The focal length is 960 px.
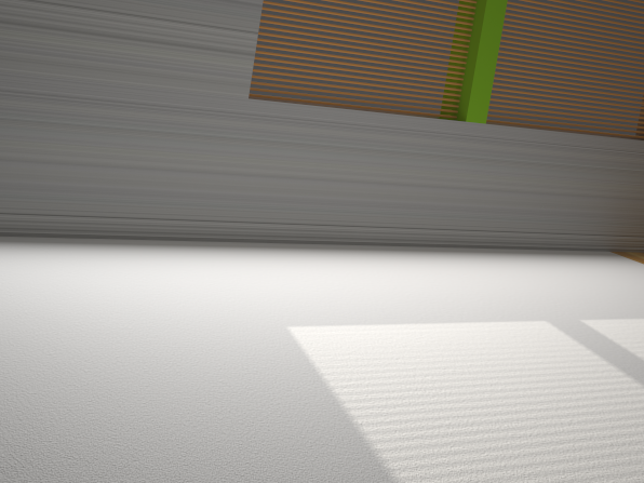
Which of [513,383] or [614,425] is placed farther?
[513,383]

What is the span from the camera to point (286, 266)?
4.15 m

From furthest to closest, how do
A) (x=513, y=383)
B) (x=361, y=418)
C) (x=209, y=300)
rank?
(x=209, y=300), (x=513, y=383), (x=361, y=418)

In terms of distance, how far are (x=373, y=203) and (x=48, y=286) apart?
1.92 m

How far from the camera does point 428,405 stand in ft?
9.44

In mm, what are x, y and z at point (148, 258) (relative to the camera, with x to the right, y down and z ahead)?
(-705, 70, 3887)

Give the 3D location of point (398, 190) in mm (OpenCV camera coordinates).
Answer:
(379, -256, 4822)

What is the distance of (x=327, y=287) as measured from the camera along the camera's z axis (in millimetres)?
3924

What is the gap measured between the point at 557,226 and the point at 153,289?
2.75m

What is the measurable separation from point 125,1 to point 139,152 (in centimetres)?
65

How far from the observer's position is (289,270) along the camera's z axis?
13.4 ft

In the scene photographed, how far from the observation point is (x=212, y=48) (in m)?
4.08

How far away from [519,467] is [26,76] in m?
2.36

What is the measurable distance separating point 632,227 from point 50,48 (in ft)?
11.9

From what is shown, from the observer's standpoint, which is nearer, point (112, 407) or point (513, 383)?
point (112, 407)

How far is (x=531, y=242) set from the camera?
539cm

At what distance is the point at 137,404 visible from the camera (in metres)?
2.52

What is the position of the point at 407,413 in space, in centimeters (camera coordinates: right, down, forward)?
(24, 47, 279)

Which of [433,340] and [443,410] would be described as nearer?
[443,410]

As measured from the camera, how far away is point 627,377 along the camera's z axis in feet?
11.4

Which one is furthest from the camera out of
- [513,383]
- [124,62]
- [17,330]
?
[124,62]

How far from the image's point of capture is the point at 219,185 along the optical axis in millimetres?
4288

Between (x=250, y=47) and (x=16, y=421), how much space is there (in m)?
2.31
